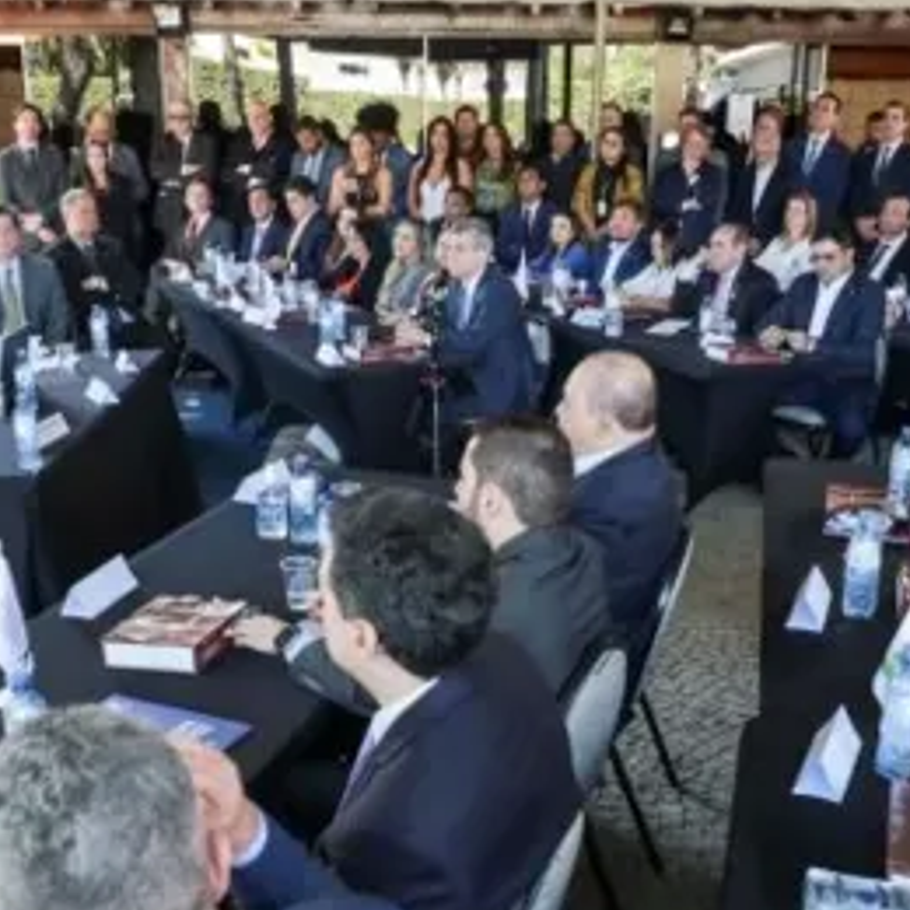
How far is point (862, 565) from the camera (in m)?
2.89
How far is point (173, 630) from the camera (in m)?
2.73
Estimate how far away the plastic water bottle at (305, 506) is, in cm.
341.4
